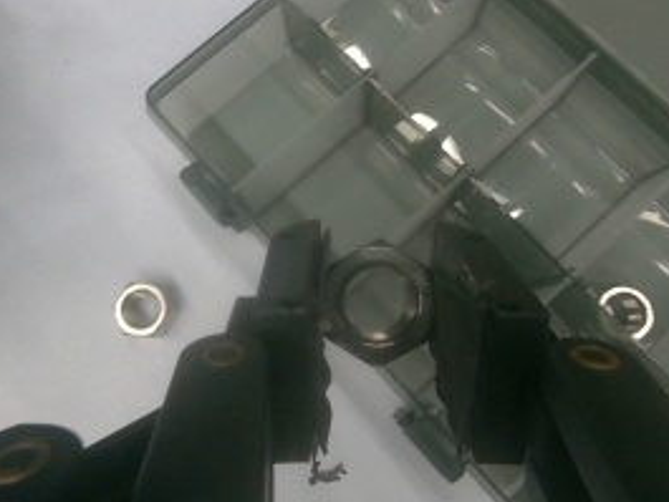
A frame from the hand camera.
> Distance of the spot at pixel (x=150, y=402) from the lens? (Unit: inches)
8.4 in.
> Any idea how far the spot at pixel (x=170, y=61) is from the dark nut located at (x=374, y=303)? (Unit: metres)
Approximately 0.191 m.
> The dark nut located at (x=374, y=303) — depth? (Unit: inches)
It's roughly 3.6 in from the lens.
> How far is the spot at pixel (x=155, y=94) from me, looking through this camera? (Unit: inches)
That's 7.6 in.
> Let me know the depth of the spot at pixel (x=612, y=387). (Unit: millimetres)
I'd say 64 mm.
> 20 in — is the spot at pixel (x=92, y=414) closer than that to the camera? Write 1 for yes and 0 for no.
1
